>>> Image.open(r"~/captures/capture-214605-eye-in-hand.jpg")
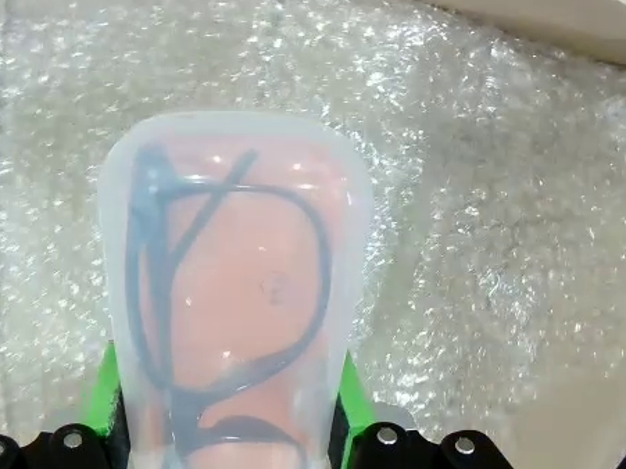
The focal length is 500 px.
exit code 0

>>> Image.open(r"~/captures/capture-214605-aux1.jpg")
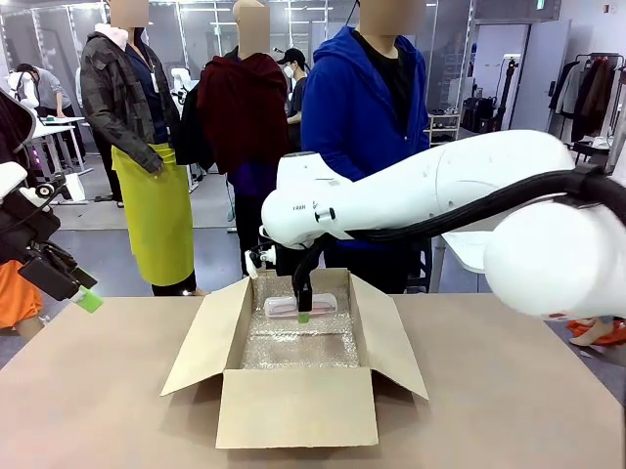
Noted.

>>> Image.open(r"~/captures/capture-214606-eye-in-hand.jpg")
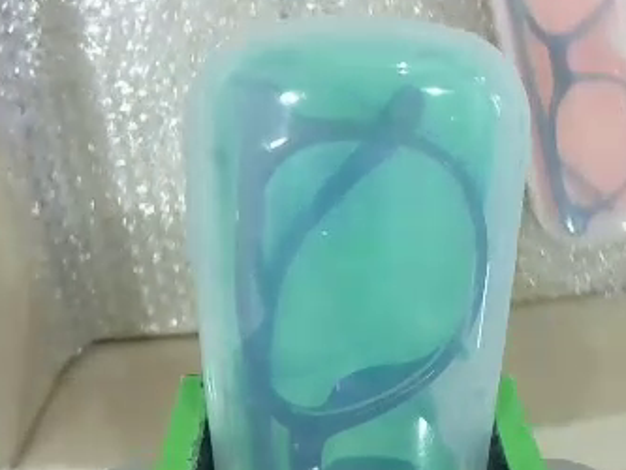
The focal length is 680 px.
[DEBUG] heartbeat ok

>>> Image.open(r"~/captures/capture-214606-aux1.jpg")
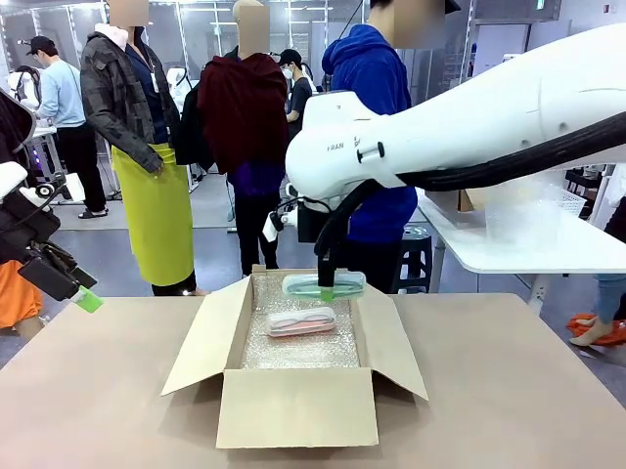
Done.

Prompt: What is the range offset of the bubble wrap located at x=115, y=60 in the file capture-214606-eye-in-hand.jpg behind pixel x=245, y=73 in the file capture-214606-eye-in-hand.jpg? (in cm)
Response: Around 16.6 cm

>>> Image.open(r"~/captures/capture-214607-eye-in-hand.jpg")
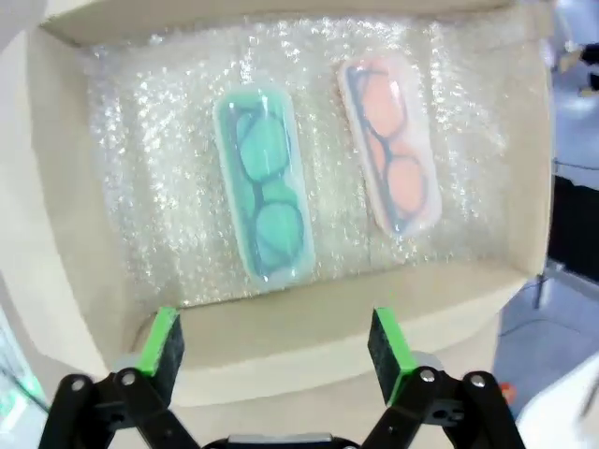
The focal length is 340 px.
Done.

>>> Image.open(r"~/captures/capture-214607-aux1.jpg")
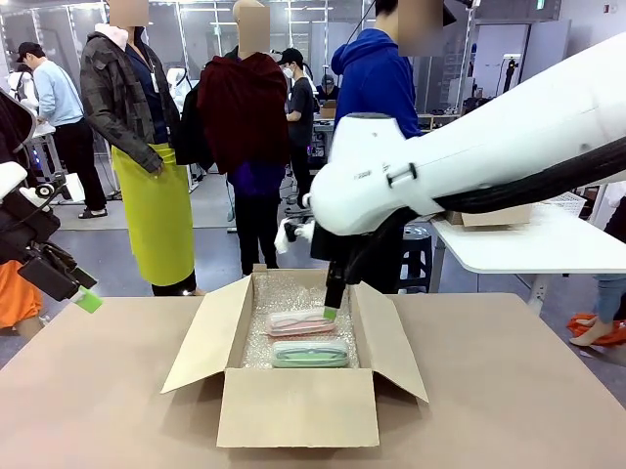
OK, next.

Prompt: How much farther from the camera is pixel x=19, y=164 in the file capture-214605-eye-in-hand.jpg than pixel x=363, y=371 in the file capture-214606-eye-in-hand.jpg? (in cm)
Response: 4.2 cm

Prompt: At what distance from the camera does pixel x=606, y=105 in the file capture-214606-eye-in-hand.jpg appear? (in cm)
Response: Around 25.1 cm

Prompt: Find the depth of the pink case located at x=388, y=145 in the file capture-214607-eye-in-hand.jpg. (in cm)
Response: Around 26.5 cm

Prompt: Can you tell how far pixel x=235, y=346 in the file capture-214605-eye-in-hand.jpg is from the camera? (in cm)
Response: Around 11.7 cm

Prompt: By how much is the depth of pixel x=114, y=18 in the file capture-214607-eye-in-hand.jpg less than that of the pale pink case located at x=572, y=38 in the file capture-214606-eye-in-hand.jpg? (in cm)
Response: 7.1 cm

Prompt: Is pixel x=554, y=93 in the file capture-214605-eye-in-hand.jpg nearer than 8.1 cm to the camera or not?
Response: No

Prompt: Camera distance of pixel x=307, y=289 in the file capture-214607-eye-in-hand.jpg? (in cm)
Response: Around 29.9 cm

